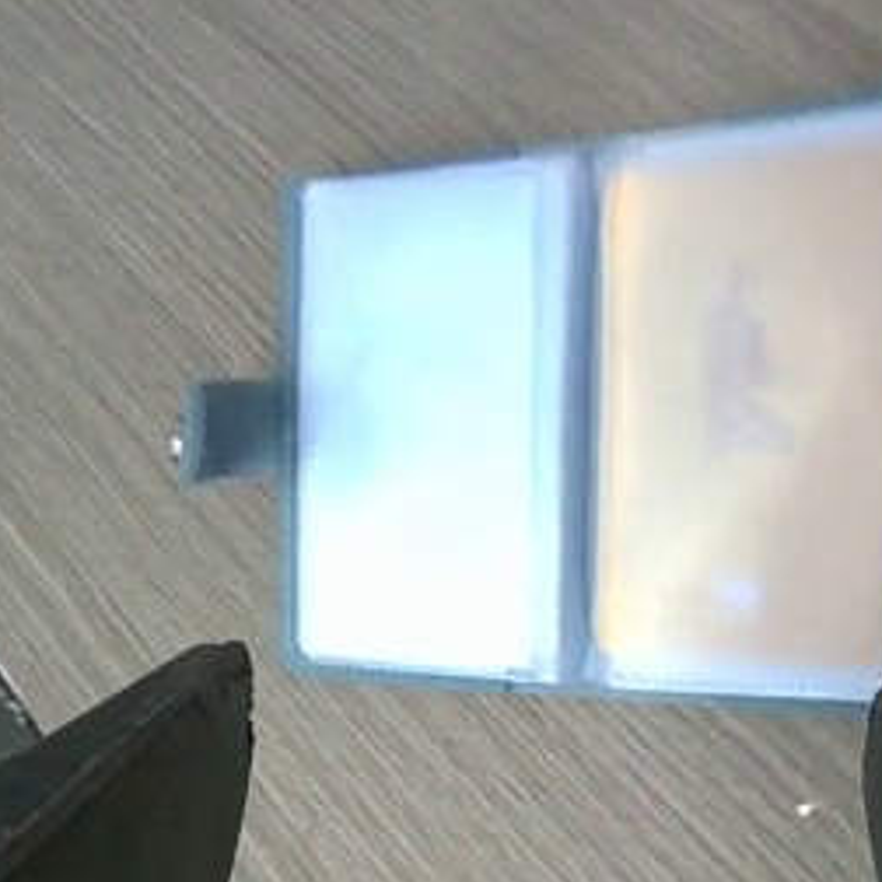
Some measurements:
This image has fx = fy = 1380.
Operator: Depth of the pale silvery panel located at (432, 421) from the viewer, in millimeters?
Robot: 258
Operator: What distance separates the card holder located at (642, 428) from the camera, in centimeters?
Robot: 24.0
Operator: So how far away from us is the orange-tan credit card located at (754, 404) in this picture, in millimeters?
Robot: 229
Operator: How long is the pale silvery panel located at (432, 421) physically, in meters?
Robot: 0.096
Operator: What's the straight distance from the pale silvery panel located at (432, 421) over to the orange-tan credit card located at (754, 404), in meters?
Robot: 0.064
